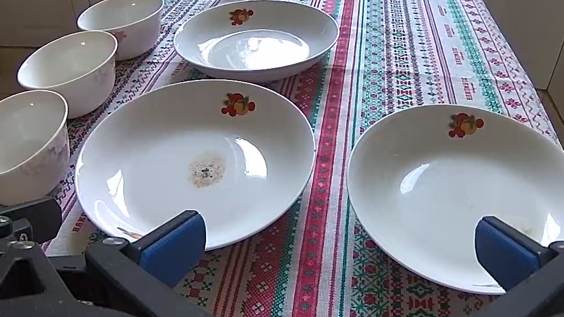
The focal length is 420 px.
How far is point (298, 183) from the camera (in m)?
0.274
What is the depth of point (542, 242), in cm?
26.4
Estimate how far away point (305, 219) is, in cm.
28.3
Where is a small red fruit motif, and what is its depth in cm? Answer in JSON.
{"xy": [238, 103], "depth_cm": 35.7}
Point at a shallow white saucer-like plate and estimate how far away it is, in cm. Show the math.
Pixel: (267, 40)
Endpoints: (174, 41), (336, 41)
Apparent size = 336 - 174 = 162 px
Actual size ≈ 17.9 cm
Distance from the camera = focal length * actual size / apparent size = 420 * 17.9 / 162 = 46.4 cm
